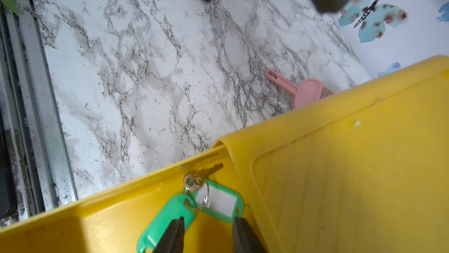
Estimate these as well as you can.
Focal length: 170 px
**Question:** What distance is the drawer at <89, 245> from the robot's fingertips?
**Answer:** 8.2cm

